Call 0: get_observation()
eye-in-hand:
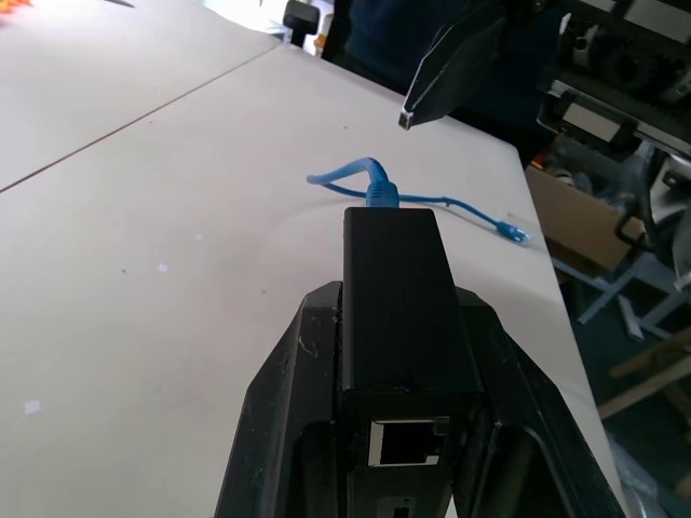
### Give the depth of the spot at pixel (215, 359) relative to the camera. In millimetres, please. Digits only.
210

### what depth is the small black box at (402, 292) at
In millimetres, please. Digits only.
71

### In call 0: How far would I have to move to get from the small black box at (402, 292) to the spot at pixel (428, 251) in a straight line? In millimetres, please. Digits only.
13

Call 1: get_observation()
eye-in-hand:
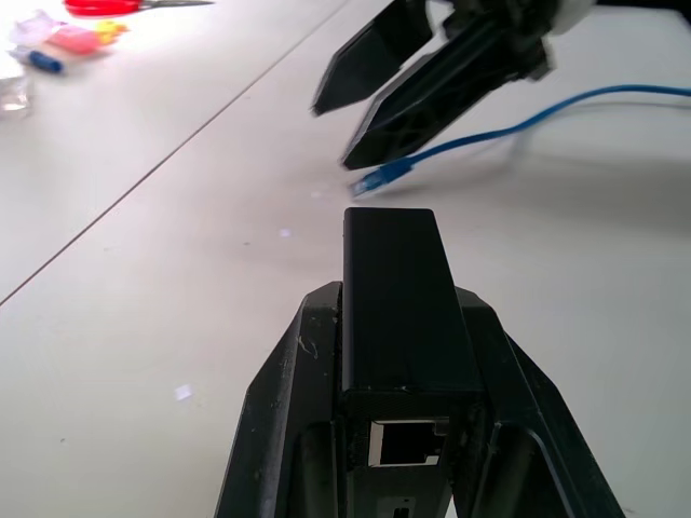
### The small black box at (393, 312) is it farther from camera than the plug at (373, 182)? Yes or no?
No

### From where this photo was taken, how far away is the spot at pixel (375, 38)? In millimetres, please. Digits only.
201

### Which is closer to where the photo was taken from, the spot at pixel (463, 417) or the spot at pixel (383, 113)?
spot at pixel (463, 417)

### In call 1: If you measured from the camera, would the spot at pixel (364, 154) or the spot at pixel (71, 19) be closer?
spot at pixel (364, 154)

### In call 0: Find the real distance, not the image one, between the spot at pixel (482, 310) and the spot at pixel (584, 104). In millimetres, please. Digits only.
89

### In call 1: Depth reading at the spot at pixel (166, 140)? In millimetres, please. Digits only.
295

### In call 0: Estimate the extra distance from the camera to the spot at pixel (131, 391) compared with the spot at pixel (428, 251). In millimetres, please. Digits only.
105

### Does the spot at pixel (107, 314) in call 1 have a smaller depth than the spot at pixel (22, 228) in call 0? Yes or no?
Yes

